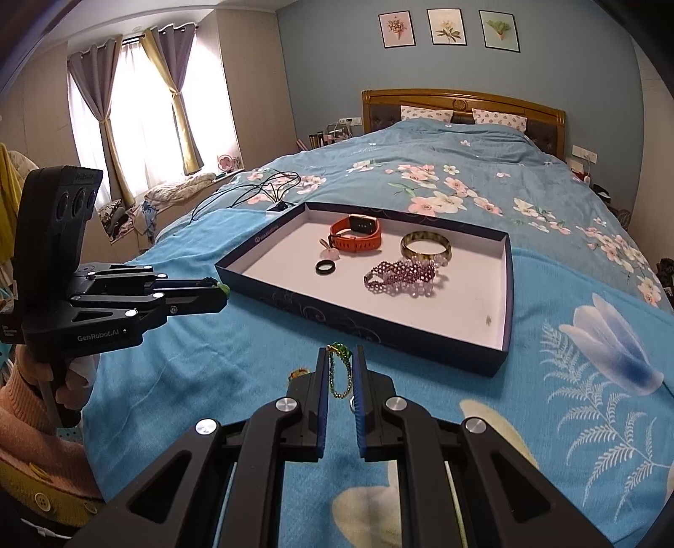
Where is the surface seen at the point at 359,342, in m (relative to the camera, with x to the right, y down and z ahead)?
(0.017, 0.041, 0.207)

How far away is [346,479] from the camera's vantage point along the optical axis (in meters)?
0.13

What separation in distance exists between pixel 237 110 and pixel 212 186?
80.4 centimetres

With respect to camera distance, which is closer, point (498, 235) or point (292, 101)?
point (498, 235)

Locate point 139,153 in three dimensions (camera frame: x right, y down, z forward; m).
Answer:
(-1.811, -1.262, 1.571)

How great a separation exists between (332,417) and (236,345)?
0.372ft

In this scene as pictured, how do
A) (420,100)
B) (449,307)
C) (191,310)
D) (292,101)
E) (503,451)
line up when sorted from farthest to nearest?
1. (292,101)
2. (420,100)
3. (449,307)
4. (191,310)
5. (503,451)

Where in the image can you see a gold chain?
(340,377)

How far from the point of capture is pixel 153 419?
0.521 ft

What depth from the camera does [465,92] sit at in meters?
1.42

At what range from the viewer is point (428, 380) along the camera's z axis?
0.17 metres

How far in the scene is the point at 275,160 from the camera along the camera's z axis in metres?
1.22

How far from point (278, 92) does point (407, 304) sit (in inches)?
117.55

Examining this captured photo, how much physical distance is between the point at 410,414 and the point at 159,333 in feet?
0.91

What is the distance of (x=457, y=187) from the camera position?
679 millimetres

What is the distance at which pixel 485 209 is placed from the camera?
540 millimetres

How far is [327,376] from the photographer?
10.2cm

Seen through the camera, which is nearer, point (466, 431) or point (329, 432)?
point (466, 431)
